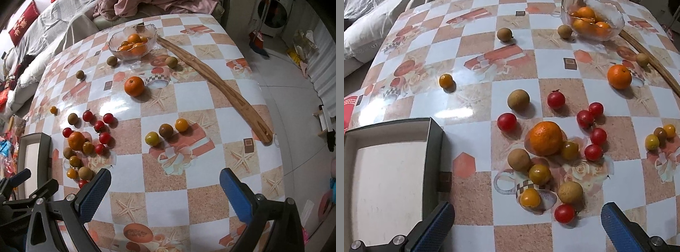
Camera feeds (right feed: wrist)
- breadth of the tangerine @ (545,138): 3.6 centimeters.
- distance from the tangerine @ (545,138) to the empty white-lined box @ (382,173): 23.7 centimeters.
